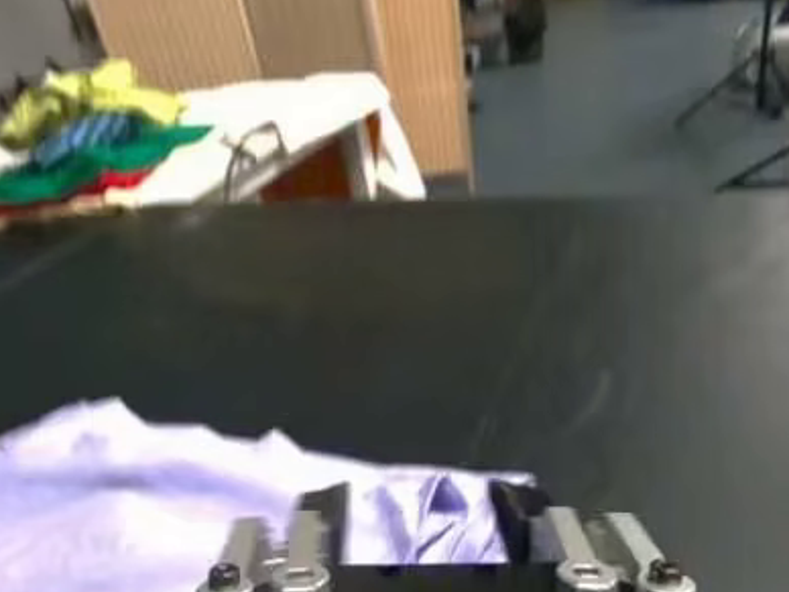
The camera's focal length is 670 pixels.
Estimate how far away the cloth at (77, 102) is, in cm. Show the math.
True size ≈ 19.4 cm
Edges: (9, 113), (158, 89)
Size in pixels = sqrt((158 - 9)^2 + (113 - 89)^2) = 151 px
Distance from the camera = focal length * true size / size in pixels = 670 * 19.4 / 151 = 86.1 cm
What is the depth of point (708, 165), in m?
2.517
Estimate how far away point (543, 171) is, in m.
2.804
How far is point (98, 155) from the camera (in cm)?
77.6
